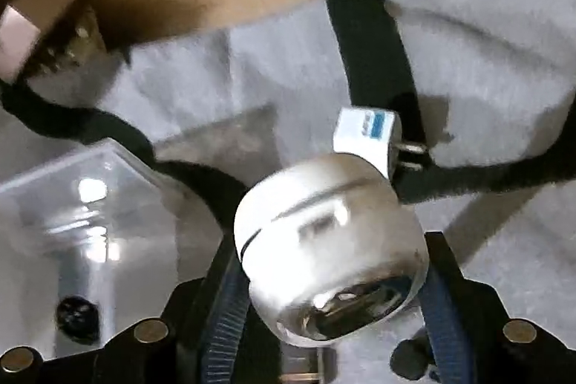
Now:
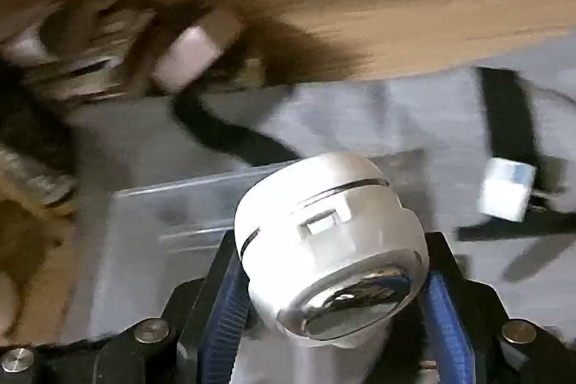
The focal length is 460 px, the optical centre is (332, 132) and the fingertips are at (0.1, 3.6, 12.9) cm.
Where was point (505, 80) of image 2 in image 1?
[369, 8]
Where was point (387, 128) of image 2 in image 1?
[229, 84]
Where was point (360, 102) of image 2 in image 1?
[199, 58]
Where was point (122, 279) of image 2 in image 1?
out of view
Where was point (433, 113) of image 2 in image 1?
[282, 59]
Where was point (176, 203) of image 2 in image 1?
[17, 203]
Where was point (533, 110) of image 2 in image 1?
[404, 39]
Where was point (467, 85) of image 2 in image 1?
[321, 19]
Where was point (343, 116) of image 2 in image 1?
[181, 78]
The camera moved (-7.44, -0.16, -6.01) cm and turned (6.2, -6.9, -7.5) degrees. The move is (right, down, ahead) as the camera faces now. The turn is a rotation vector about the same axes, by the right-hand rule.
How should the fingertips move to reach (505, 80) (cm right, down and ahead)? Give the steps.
Match in image 1: (369, 8)
Lens distortion: too large to triangulate
Depth ≈ 34.4 cm
Right of the camera ≈ 13.7 cm
Down from the camera ≈ -4.1 cm
From the fingertips = (right, down, depth) - fingertips = (13.7, -4.1, 34.4) - (0.1, 3.6, 12.9) = (13.6, -7.7, 21.5) cm
If I closed now, would that point be between the fingertips? no
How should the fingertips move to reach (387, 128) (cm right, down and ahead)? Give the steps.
Match in image 1: (229, 84)
Lens distortion: small
Without the rotation = (229, 84) rotated by (-6.2, 6.9, 7.5) degrees = (290, 125)
Disparity in x = 290 - 387 = -97 px
Pixels from centre = 290 - 332 = -42 px
Depth = (focal length · move right - pixels from centre · move ahead) / disparity = (460 · (-7.44) - (-42) · (-6.01)) / (-97) = (-3422.4 - 252.42) / (-97) = -3674.82 / (-97) = 37.9 cm
Right of the camera = (x - centre x) · depth / focal length = (387 - 332) · 37.9 / 460 = 4.5 cm
Down from the camera = (y - centre y) · depth / focal length = (128 - 132) · 37.9 / 460 = -0.3 cm
From the fingertips = (right, down, depth) - fingertips = (4.5, -0.3, 37.9) - (0.1, 3.6, 12.9) = (4.4, -3.9, 25.0) cm
If I closed now, would that point be between the fingertips? no
